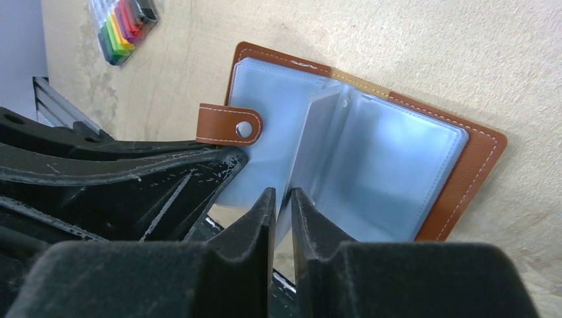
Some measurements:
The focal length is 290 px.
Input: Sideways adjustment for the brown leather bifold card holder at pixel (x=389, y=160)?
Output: 57 millimetres to the right.
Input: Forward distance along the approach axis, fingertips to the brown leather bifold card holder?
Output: 17 millimetres.
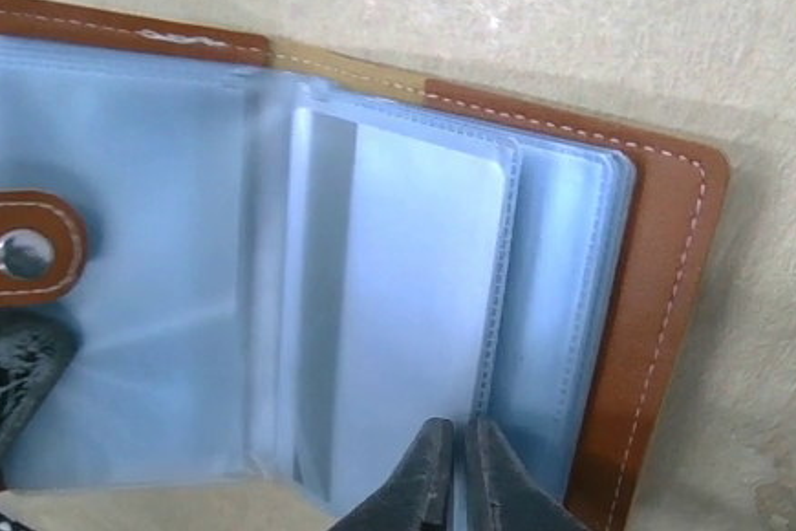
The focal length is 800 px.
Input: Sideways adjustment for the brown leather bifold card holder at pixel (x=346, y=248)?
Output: 22 millimetres to the left.
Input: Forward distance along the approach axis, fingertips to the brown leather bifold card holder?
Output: 33 millimetres.
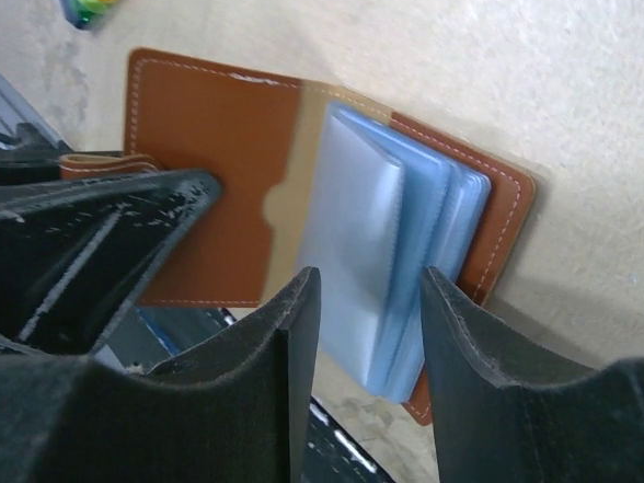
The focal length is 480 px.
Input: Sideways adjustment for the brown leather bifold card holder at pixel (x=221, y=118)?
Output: 54 millimetres to the left.
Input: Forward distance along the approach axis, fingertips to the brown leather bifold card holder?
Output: 56 millimetres.
